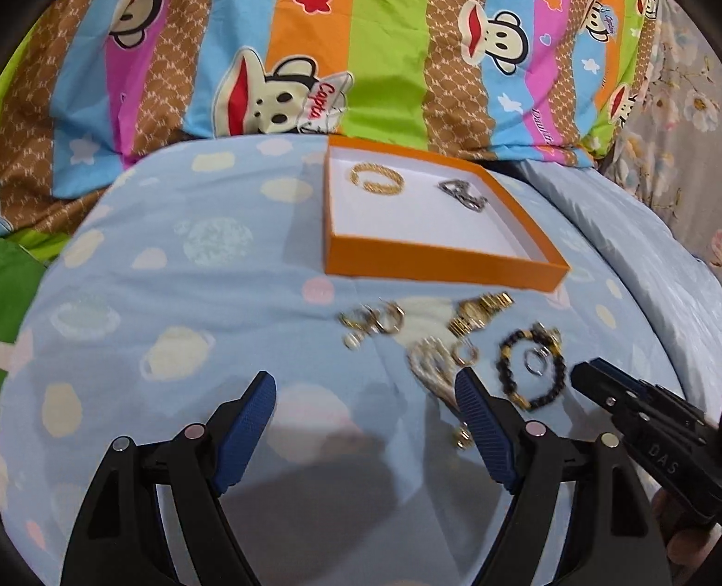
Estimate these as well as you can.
The photo places the surface at x=469, y=335 at a depth of 6.7 in.
The photo places the surface at x=457, y=450 at a depth of 4.8 in.
The photo places the surface at x=328, y=144 at a depth of 10.5 in.
